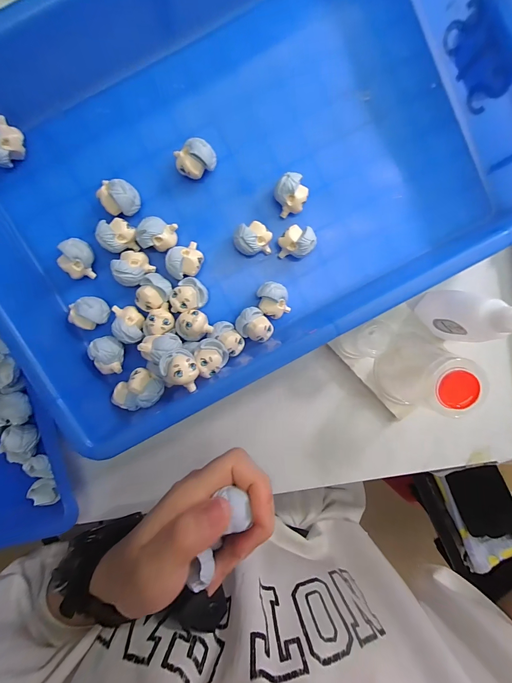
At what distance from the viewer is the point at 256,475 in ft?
0.555

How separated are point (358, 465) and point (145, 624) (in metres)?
0.199

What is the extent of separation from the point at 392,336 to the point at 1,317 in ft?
0.894

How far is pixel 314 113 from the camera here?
0.231m

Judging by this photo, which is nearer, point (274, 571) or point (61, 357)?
point (61, 357)

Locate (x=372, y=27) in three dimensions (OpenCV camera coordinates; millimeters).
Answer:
(86, -231, 228)

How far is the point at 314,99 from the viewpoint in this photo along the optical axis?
0.753ft

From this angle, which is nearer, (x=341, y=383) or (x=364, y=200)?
(x=364, y=200)

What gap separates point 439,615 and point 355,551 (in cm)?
8.7

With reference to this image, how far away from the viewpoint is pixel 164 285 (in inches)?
9.05

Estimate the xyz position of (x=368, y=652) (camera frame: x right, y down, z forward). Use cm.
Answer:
(7.7, 21.1, 21.1)

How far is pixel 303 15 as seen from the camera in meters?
0.223

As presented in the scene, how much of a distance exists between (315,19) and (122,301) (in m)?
0.250

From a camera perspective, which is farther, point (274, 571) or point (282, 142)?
point (274, 571)

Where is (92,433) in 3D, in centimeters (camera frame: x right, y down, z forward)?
(-10.7, 6.0, 20.3)

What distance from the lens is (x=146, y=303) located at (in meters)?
0.227

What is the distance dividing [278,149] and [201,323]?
0.472ft

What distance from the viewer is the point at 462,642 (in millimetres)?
272

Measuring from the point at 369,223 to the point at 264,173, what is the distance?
91 millimetres

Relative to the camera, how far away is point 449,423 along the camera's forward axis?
10.83 inches

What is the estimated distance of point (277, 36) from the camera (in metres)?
0.223
